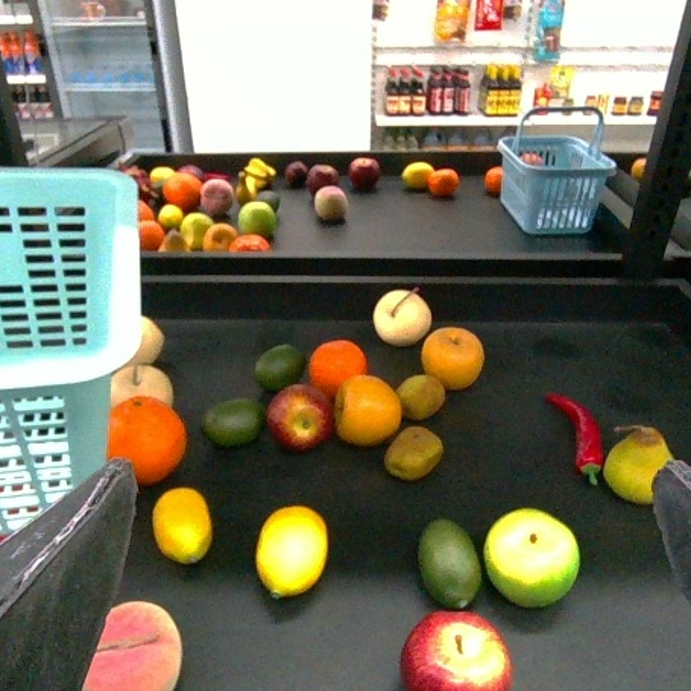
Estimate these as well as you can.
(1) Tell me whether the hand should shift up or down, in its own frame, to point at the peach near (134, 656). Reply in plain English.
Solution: In the end effector's frame, pointing straight at the peach near (134, 656) requires the gripper to move down.
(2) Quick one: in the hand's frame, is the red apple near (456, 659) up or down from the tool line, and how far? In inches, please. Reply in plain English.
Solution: The up/down move of the end effector in its own frame that lines it up with the red apple near (456, 659) is 14.3 inches down.
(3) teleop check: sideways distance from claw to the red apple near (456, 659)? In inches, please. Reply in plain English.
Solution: Relative to the jaws, the side-to-side position of the red apple near (456, 659) is 3.1 inches to the right.
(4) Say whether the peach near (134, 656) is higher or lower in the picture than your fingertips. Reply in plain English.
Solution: The peach near (134, 656) is lower in the picture.
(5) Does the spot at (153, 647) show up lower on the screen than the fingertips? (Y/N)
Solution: Y.
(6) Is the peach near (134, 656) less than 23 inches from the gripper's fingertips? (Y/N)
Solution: Y
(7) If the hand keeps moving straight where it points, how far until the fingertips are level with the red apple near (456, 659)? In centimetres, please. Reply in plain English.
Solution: The approach depth from the fingertips to the red apple near (456, 659) is about 20.1 centimetres.
